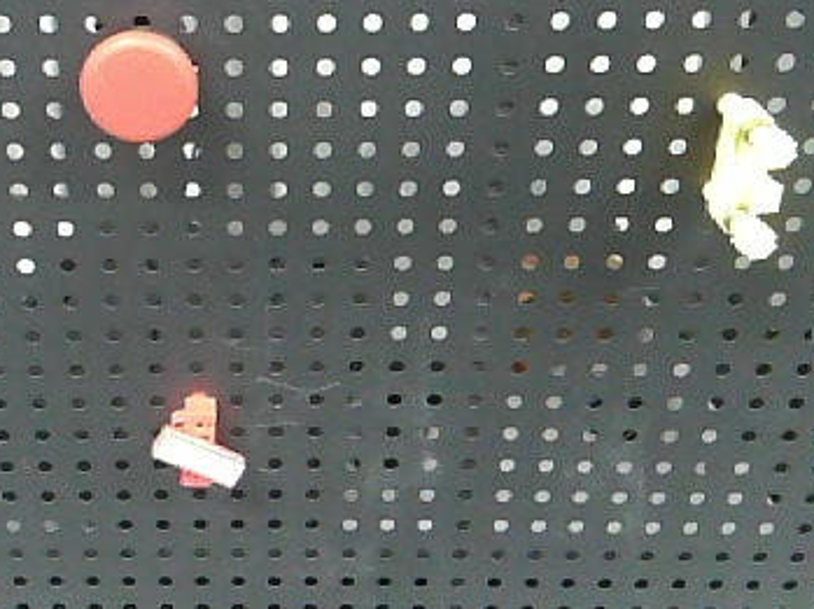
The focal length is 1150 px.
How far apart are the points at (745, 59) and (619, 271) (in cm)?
9.0
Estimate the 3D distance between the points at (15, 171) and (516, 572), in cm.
27.7
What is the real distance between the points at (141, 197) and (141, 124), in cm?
4.4
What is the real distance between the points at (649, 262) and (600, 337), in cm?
3.5
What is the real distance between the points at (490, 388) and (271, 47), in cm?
16.6
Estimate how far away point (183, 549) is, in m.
0.49
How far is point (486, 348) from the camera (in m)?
0.45
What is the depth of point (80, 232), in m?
0.43
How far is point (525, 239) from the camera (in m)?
0.43
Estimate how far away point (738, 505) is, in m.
0.48
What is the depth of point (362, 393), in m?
0.46
